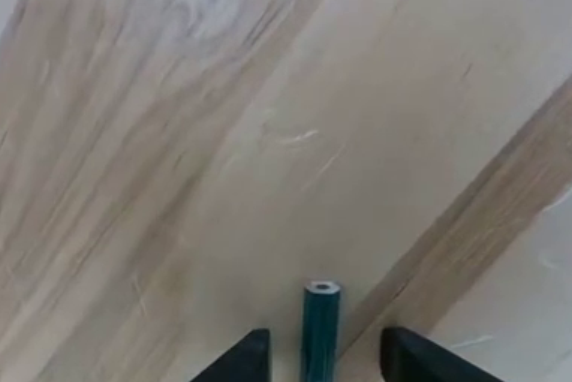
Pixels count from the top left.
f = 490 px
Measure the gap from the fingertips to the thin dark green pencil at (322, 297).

0.6 in

